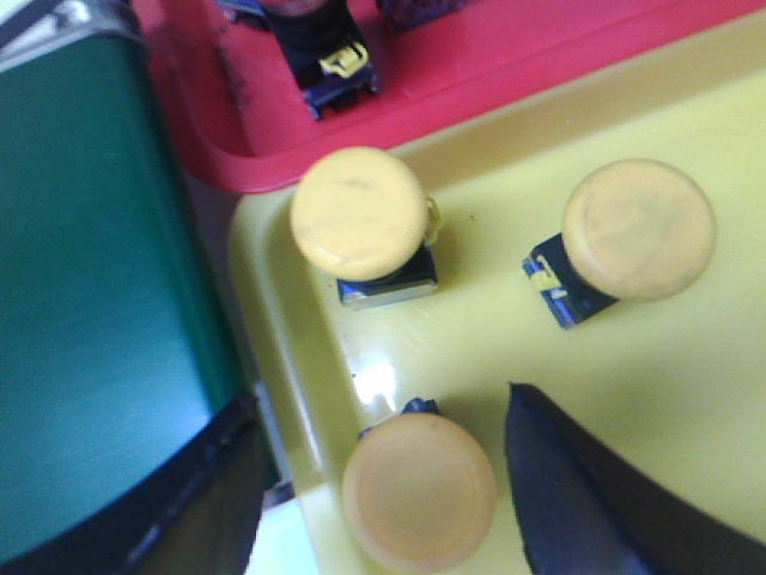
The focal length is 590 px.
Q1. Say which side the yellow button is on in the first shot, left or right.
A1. right

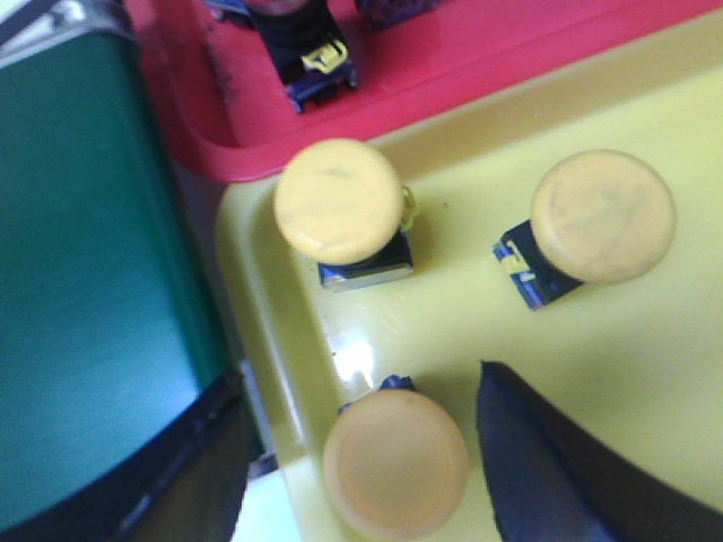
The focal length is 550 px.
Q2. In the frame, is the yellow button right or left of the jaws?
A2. right

